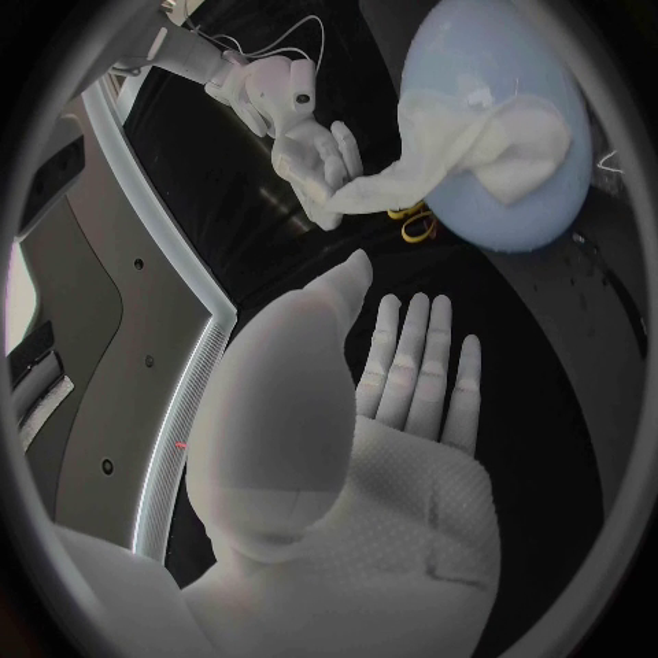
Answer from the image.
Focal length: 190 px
From the viewpoint of this photo, pixel (207, 299) is 1.50 m away.
The camera is separated from pixel (193, 354) by 1.24 m.
For pixel (243, 247) versus pixel (183, 387), closer to the camera is pixel (183, 387).
The estimated depth of pixel (211, 351) from the camera is 1.39 m.
Checking pixel (266, 188) against pixel (210, 281), the one with less depth is pixel (266, 188).
The segment joining pixel (183, 387) and pixel (207, 299) has a length of 0.71 m.
